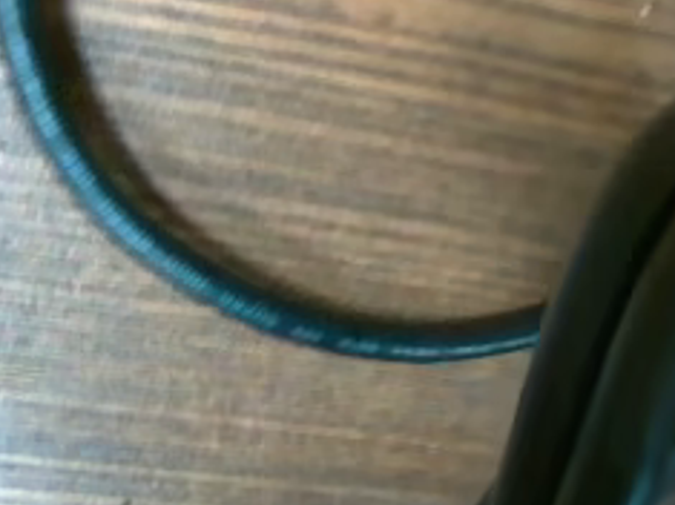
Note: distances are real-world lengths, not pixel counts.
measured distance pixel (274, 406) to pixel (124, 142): 1.6 in
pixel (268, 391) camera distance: 5.1 in
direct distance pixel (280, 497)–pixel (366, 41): 2.5 in
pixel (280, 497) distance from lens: 5.3 in
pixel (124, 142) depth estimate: 4.8 in
